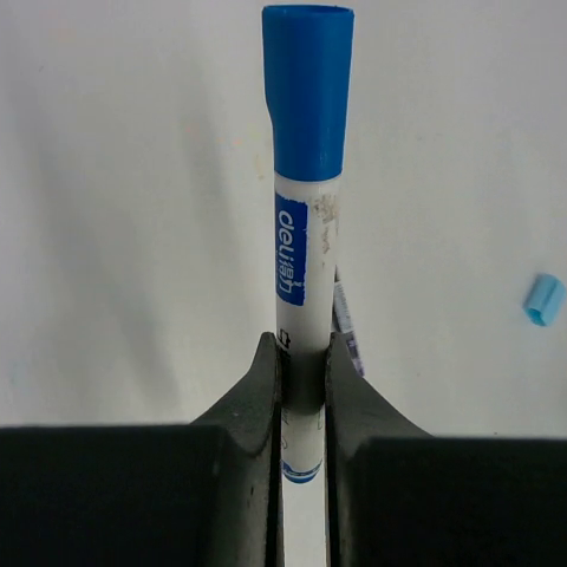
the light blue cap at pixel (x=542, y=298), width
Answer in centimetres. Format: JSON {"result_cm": 3}
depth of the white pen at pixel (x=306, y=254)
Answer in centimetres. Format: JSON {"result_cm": 11}
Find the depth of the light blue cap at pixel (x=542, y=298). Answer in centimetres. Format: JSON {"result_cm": 37}
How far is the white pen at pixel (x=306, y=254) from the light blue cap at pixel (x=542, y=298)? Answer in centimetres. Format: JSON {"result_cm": 32}
